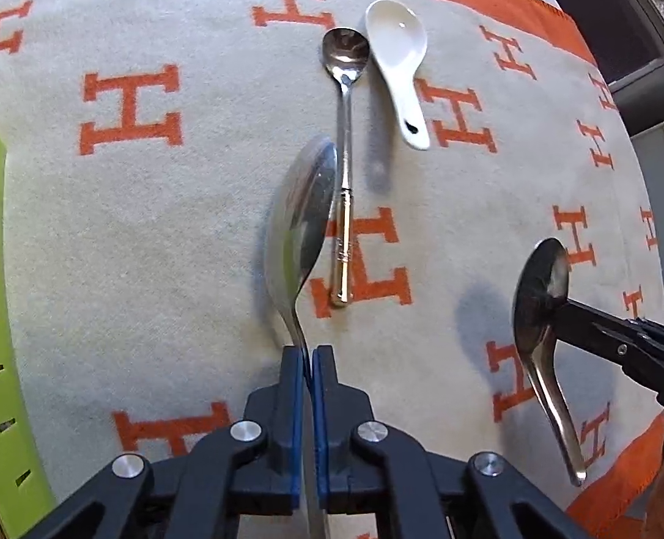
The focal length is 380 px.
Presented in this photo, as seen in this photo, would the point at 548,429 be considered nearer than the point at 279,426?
No

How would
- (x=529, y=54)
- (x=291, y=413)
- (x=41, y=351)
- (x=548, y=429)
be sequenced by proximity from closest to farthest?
(x=291, y=413)
(x=41, y=351)
(x=548, y=429)
(x=529, y=54)

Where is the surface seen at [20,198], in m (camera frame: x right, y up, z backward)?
(-0.128, 0.029, -0.114)

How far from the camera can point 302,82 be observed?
0.547 feet

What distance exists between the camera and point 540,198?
0.705 ft

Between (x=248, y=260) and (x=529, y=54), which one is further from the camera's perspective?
(x=529, y=54)

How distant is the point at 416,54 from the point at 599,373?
0.249m

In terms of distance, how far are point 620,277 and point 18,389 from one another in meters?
0.392

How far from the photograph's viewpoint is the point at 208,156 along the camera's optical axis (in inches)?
5.74

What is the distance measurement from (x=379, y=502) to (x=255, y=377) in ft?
0.270

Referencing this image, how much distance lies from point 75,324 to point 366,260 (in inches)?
4.86

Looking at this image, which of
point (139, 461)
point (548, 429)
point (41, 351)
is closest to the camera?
point (139, 461)

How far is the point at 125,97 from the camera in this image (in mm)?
136

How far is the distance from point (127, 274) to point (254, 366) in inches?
2.41

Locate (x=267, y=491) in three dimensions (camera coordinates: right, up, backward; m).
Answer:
(-0.012, -0.045, -0.067)

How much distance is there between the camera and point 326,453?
0.077 m

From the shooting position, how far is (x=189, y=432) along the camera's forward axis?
12.7 cm

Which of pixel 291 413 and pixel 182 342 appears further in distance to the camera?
pixel 182 342

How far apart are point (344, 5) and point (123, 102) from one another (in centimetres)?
14.2

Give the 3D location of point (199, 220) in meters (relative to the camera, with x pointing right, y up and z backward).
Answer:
(-0.052, 0.019, -0.141)

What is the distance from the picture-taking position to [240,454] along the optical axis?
2.88 inches

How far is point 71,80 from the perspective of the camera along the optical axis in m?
0.127

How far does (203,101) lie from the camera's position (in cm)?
14.8
